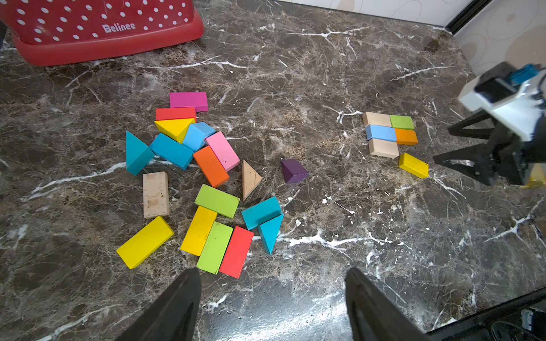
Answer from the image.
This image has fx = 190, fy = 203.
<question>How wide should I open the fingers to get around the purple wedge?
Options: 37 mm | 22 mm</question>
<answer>37 mm</answer>
